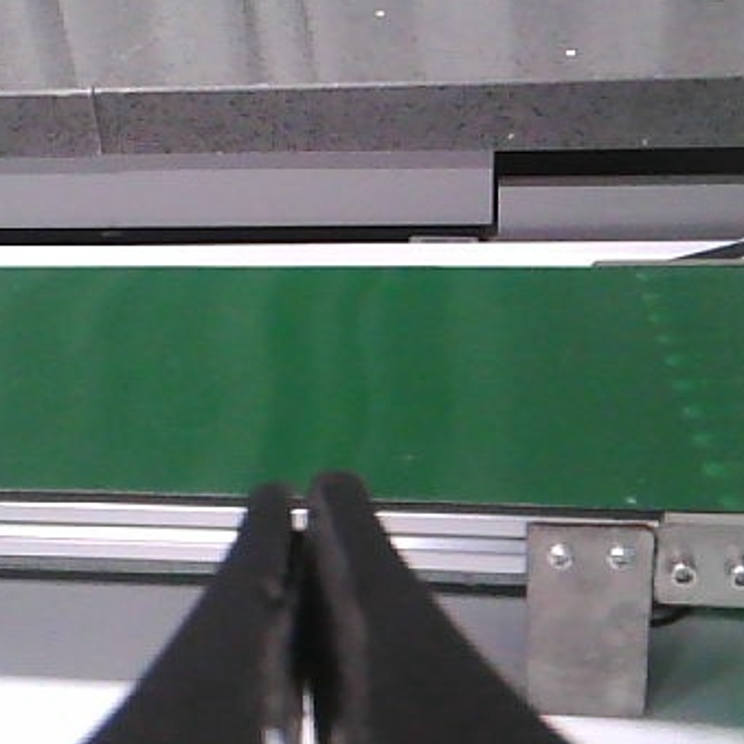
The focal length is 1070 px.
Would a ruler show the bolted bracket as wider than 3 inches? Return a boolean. False
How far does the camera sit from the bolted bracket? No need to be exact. 12 inches
